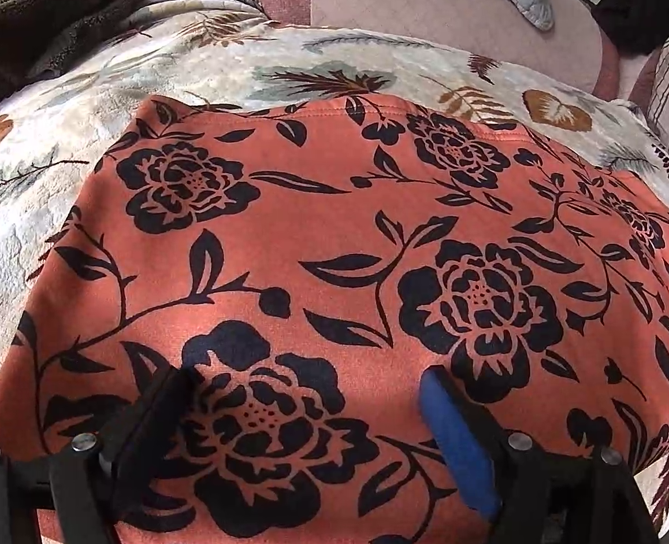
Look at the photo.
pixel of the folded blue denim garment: Not in the image.
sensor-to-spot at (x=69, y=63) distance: 31.4 centimeters.
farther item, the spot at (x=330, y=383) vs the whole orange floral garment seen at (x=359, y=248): The whole orange floral garment seen at (x=359, y=248).
